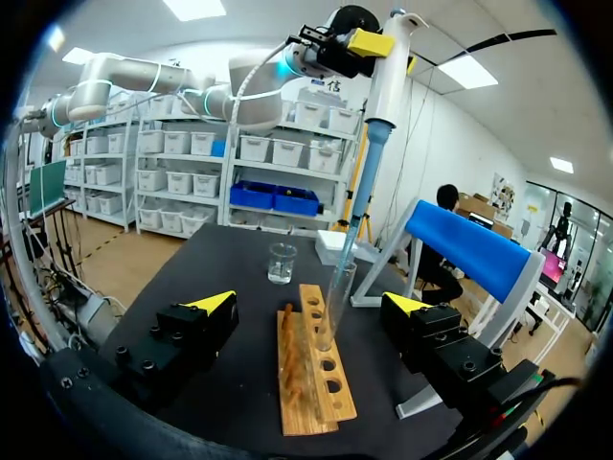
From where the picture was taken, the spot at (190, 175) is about 69.6 inches away.
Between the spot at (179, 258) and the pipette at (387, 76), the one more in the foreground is the pipette at (387, 76).
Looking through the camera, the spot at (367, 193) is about 6.0 inches away.
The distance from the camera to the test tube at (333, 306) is 7.5 inches.
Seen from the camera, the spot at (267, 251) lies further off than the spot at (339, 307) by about 16.9 inches.
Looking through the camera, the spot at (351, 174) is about 73.8 inches away.
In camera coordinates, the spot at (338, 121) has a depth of 67.4 inches.
